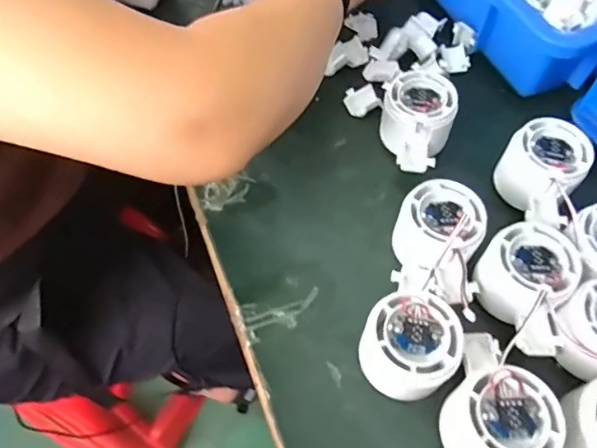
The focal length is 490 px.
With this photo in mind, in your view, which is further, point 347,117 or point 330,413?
point 347,117

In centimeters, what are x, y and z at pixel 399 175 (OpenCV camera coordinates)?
(8.6, -4.1, 41.6)

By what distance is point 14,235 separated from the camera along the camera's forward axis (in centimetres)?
43.6

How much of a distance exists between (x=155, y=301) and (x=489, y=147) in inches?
14.22

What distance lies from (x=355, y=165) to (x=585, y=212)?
17.9 cm

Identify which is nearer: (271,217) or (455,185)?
(455,185)

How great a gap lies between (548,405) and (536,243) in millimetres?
108

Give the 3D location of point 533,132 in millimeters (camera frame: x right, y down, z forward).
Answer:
(180, -70, 375)

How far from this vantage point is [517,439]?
266mm

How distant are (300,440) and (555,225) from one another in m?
0.242

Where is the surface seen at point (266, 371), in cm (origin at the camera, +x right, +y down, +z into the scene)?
(-2.1, 9.9, 33.2)

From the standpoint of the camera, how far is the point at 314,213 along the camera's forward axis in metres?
0.402

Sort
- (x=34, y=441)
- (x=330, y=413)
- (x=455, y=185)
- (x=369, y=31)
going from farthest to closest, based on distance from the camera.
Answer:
(x=34, y=441), (x=369, y=31), (x=455, y=185), (x=330, y=413)

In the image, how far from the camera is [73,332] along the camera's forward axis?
520 mm

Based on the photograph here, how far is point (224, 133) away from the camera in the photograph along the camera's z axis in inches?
10.89

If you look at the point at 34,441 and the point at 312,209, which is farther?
the point at 34,441

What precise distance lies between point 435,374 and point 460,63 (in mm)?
323

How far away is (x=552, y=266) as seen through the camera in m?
0.321

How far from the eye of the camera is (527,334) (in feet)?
1.054

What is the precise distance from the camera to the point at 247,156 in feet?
0.960

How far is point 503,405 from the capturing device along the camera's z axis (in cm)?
27.5

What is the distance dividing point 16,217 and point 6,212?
0.012m

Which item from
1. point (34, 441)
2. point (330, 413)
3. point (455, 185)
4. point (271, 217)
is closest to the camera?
point (330, 413)
